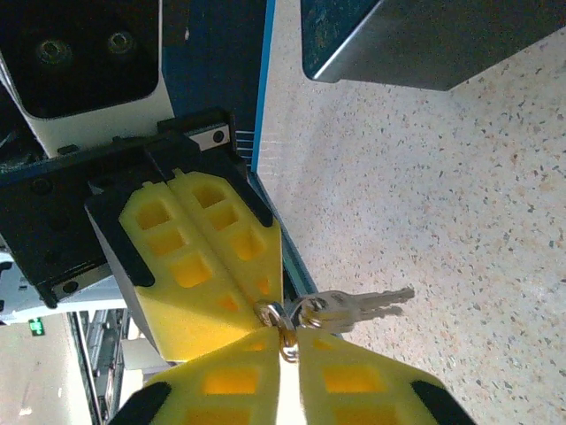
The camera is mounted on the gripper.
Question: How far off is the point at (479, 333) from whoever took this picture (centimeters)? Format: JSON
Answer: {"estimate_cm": 17.9}

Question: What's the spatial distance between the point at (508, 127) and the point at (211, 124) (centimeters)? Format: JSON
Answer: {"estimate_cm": 14.0}

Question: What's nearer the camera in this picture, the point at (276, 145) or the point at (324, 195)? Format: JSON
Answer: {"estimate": "point at (324, 195)"}

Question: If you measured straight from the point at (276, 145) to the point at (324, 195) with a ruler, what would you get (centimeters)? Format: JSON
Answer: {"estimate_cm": 20.0}

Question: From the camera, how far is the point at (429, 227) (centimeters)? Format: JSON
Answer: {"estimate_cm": 21.6}

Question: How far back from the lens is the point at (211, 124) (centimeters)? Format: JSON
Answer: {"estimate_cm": 16.0}

